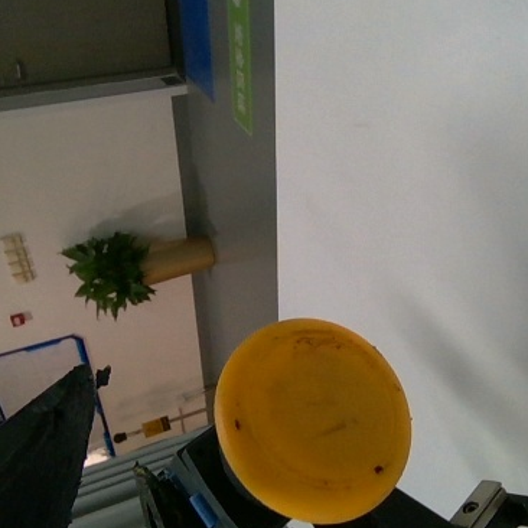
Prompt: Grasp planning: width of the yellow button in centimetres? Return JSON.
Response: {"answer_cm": 3.5}

